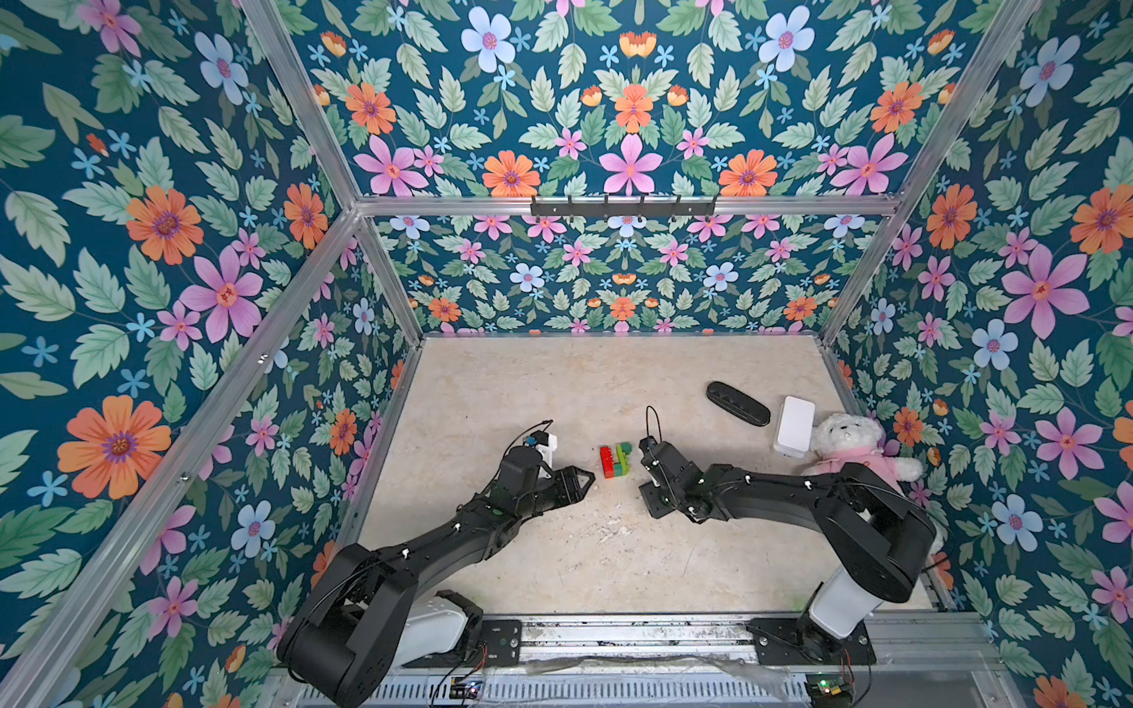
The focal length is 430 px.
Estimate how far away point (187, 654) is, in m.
0.592
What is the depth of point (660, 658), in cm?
73.7
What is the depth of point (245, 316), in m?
0.693
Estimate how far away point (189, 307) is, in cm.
59.9
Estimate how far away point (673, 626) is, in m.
0.776
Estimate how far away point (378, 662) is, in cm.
43.2
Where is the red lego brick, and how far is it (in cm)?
(606, 459), 95.5 cm
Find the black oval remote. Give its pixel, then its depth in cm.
(727, 399), 104.5 cm
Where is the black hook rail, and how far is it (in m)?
(570, 209), 0.937 m
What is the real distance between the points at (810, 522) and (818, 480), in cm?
5.1
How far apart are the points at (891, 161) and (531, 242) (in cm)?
78.4
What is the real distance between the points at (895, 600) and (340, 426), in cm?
101.3
